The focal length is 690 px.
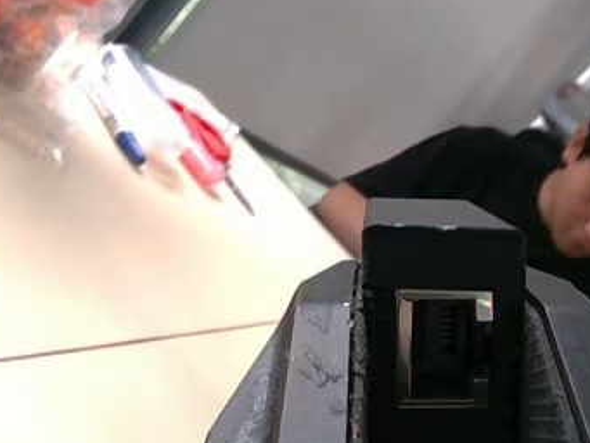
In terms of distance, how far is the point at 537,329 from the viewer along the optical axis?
7.7 centimetres

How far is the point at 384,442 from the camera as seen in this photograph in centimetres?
8.0

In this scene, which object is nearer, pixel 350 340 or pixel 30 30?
pixel 350 340

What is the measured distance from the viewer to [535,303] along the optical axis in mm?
81

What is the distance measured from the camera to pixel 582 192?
35.68 inches

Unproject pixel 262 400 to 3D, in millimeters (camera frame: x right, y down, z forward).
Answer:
(-3, 19, 73)

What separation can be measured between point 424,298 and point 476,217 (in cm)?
1.7

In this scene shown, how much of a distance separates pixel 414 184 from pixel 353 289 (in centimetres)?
94.7

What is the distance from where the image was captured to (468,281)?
3.17 inches

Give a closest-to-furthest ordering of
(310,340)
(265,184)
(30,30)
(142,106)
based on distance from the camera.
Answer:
1. (310,340)
2. (30,30)
3. (142,106)
4. (265,184)

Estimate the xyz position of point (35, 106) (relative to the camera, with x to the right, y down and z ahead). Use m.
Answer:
(-0.164, -0.073, 0.453)

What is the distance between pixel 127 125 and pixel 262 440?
1.666ft

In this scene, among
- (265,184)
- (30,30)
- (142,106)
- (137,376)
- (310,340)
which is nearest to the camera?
(310,340)

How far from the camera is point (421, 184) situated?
1016 mm

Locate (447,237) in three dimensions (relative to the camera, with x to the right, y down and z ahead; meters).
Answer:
(0.018, 0.002, 0.081)

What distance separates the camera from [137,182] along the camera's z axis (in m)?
0.51

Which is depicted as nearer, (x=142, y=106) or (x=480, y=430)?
(x=480, y=430)

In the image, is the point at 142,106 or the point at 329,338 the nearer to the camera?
the point at 329,338

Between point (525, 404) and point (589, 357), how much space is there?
0.52 inches

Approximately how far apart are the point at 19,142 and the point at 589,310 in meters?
0.38

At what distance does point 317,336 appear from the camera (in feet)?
0.26

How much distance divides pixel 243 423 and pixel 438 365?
0.03m

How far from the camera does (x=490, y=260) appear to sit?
0.08m
